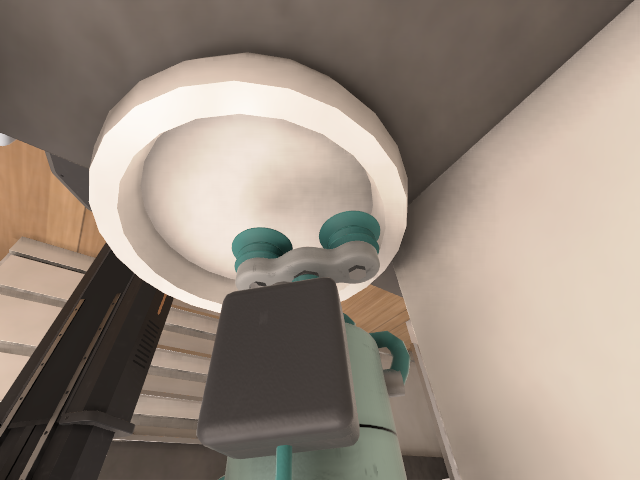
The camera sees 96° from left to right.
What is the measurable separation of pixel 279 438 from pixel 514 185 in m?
0.157

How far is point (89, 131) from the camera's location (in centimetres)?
15.9

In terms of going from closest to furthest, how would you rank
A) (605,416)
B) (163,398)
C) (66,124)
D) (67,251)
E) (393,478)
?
(393,478), (605,416), (66,124), (163,398), (67,251)

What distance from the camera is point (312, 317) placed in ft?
0.224

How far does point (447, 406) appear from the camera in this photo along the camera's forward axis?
5.25 inches

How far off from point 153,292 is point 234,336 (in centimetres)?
70.6

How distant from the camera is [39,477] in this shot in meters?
0.423

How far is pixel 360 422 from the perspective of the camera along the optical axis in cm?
7.4

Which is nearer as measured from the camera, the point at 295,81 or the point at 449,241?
the point at 295,81

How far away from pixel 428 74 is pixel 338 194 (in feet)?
0.257

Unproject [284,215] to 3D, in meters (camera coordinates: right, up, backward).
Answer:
(-0.023, 0.016, -0.186)

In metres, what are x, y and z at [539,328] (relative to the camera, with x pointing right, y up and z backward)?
(0.089, -0.036, -0.115)

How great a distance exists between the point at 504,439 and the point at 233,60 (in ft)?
0.597

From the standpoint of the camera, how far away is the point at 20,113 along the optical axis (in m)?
0.150

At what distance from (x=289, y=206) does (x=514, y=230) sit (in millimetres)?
122

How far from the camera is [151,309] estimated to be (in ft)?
2.111

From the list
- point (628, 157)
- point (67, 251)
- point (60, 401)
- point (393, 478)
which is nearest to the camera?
point (393, 478)

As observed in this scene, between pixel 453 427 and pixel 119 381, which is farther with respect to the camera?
pixel 119 381

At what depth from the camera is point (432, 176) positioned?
0.637ft

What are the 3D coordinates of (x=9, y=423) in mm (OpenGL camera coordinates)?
(-522, -309, -480)

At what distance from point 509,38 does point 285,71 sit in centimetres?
11.4

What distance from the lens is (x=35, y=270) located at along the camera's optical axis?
4.279 feet

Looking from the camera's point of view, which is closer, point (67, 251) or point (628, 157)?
point (628, 157)
